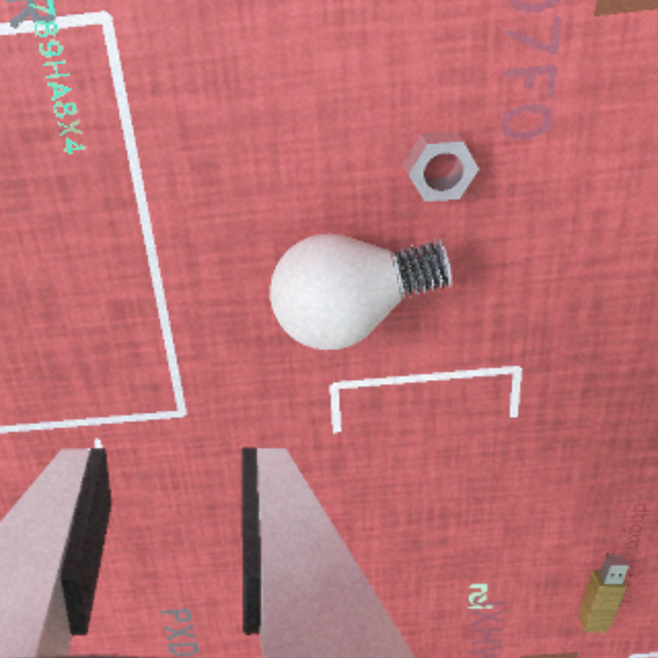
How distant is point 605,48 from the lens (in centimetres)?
24.5

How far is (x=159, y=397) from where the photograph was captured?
0.30 meters

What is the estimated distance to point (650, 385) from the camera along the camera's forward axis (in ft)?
1.04

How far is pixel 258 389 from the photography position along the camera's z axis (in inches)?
11.88

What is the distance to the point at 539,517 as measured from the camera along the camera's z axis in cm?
35.2

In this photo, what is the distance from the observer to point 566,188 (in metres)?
0.27

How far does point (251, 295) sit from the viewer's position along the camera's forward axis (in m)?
0.28

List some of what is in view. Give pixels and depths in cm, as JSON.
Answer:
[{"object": "plug", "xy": [603, 595], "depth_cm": 36.7}, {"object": "bulb", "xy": [348, 286], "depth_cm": 24.1}, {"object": "nut", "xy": [453, 179], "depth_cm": 25.7}]
